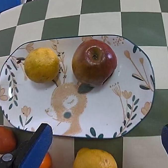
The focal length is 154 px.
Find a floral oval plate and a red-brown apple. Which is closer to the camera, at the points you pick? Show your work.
Floral oval plate: pixel (107, 114), depth ~ 22.7 cm
Red-brown apple: pixel (94, 62), depth ~ 18.9 cm
Comparison: 18.9 < 22.7
Closer to the camera: red-brown apple
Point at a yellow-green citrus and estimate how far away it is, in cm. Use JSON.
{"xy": [42, 64], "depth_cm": 20.4}
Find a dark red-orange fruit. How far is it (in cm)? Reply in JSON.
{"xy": [2, 140], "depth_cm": 20.1}
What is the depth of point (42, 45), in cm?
24.6
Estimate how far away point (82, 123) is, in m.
0.224
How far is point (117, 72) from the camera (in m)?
0.239
